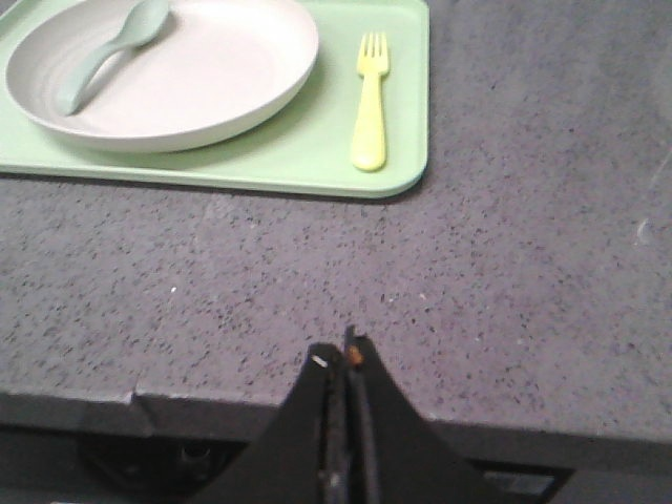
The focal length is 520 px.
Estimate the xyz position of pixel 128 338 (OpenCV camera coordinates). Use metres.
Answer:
(-0.100, 0.049, 0.255)

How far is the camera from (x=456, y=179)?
329 millimetres

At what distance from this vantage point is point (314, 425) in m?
0.079

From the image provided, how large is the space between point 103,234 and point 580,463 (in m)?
0.275

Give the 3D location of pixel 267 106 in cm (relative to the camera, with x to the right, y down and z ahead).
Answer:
(-4.2, -8.6, 33.4)

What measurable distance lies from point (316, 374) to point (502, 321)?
0.605 feet

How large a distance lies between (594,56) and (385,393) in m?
0.431

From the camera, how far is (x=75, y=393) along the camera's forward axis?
0.237 meters

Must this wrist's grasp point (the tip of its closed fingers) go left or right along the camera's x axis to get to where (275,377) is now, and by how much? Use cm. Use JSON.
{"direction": "left", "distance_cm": 2.9}

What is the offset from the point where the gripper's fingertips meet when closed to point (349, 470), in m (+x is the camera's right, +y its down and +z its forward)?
(0.000, 0.005, -0.034)

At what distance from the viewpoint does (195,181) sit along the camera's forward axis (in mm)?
317

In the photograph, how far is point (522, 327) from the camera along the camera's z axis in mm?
255

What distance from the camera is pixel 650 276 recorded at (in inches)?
10.81

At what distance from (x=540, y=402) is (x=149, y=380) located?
176 millimetres

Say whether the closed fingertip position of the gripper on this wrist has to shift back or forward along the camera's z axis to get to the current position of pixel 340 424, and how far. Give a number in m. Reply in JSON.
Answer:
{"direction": "back", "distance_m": 0.027}

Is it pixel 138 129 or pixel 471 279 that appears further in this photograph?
pixel 138 129

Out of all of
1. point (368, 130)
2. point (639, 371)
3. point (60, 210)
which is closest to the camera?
point (639, 371)

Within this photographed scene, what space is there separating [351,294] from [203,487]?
0.639ft

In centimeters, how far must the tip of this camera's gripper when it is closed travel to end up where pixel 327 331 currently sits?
13.9

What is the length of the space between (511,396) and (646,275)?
0.357 ft

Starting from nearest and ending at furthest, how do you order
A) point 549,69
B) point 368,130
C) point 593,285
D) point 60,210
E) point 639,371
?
point 639,371 → point 593,285 → point 60,210 → point 368,130 → point 549,69

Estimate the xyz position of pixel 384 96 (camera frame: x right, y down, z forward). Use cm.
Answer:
(3.9, -10.8, 39.1)

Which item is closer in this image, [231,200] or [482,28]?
[231,200]

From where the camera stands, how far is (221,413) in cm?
24.0

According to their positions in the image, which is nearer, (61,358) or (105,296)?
(61,358)

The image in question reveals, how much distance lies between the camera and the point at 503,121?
36.9 cm

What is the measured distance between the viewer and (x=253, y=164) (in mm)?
339
